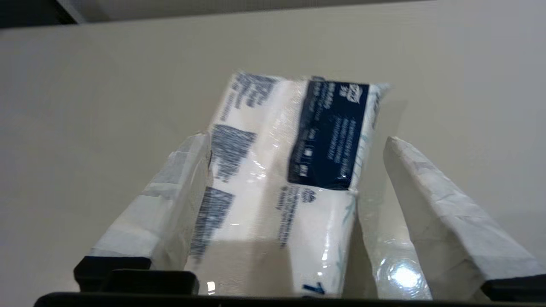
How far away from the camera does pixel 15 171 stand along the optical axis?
0.797ft

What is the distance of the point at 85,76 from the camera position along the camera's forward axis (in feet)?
0.92

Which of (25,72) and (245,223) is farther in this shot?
(25,72)

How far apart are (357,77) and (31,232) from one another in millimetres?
288

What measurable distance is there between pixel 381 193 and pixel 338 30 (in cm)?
15.9

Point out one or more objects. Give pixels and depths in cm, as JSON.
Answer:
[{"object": "white packet", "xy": [281, 183], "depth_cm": 16.1}]

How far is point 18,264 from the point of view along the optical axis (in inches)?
8.09

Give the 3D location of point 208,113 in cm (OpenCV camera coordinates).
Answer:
(-5.5, -3.9, 23.7)

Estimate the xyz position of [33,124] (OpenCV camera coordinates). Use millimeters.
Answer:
(-230, -33, 263)

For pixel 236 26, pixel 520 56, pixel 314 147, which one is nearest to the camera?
pixel 314 147

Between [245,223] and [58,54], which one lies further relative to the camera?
[58,54]

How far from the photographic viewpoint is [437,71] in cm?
21.8

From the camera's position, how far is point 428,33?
0.773ft

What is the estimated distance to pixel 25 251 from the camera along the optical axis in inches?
8.21

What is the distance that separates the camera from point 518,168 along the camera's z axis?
17.8 centimetres

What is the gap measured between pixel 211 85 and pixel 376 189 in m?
0.17

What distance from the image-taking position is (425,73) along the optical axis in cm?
21.9

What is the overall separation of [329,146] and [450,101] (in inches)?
4.71
